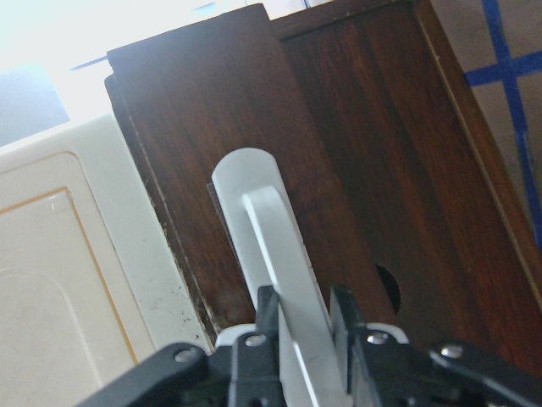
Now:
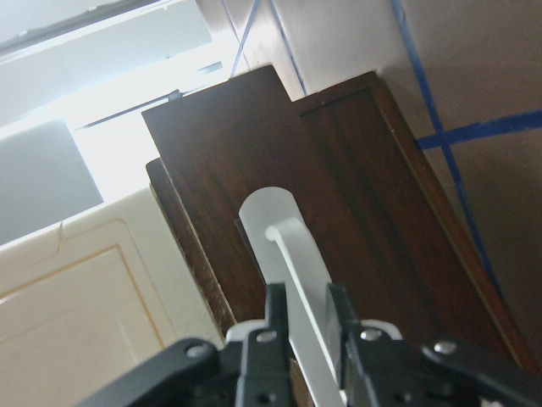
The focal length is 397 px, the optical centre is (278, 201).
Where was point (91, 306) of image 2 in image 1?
[27, 268]
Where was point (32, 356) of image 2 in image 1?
out of view
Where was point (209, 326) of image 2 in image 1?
[185, 305]
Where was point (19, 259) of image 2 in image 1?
out of view
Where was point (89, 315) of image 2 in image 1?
[25, 280]
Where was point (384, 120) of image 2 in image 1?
[425, 45]
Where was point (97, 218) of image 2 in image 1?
[38, 152]
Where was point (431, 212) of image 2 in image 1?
[477, 168]
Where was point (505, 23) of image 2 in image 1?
out of view
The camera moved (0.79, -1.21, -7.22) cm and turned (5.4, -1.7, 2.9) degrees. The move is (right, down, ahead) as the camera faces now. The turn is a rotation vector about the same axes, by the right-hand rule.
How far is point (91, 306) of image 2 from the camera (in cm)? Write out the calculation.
In image 1: (27, 268)
Lens distortion: small
Without the rotation = (27, 268) rotated by (-5.4, 1.7, -2.9) degrees = (43, 318)
Parallax in x = 43 - 91 = -48 px
Pixels from centre = 43 - 278 = -235 px
Depth = (focal length * move right - pixels from centre * move ahead) / parallax = (397 * 0.79 - (-235) * (-7.22)) / (-48) = (313.63 - 1696.7) / (-48) = -1383.07 / (-48) = 28.8 cm
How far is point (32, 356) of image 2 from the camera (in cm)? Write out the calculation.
In image 1: out of view, so can't triangulate
Depth by eye ≈ 27.9 cm
